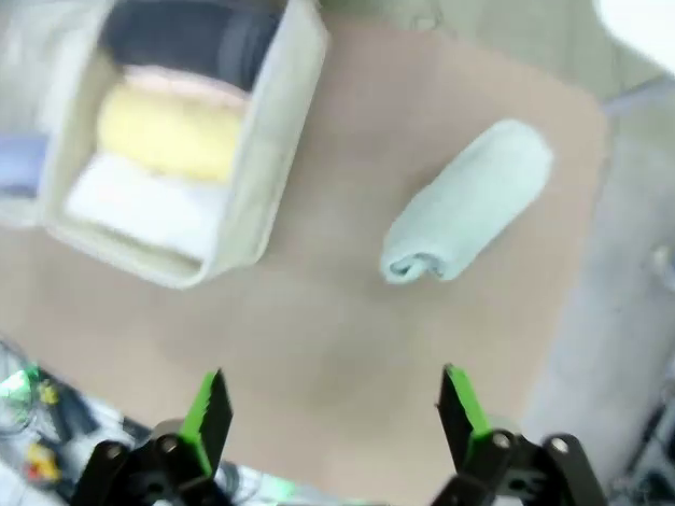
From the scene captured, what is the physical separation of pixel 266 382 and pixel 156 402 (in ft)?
0.580

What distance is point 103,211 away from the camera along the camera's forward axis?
0.357 meters

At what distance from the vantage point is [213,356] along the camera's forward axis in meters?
0.463

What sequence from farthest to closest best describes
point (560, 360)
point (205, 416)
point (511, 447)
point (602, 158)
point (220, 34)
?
point (560, 360) → point (602, 158) → point (220, 34) → point (205, 416) → point (511, 447)

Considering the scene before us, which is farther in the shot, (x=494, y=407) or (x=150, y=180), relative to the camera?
(x=494, y=407)

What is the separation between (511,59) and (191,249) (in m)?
0.407

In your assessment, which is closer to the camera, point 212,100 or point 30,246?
point 212,100

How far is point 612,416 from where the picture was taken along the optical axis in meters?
1.319

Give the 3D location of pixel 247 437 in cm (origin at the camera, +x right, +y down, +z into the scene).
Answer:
(-12.1, 24.6, 47.3)

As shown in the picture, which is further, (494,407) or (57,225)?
(494,407)

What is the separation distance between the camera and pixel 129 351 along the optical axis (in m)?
0.478

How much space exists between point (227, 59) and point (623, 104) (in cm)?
95.2

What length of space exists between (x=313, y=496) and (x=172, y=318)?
0.415 m

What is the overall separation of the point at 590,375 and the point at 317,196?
4.896 ft

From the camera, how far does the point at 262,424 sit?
46.8cm

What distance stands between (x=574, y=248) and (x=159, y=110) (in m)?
0.485

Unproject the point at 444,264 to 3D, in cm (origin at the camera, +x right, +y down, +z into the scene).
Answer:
(6.7, 0.7, 24.1)

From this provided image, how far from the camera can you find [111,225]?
360mm

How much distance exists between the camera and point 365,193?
42.0 centimetres

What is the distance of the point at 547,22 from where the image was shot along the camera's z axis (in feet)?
3.529

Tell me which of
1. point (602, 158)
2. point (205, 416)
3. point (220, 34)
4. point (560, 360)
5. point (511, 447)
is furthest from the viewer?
point (560, 360)

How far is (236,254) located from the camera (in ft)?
1.172

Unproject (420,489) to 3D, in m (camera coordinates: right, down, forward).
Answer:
(0.113, 0.322, 0.458)
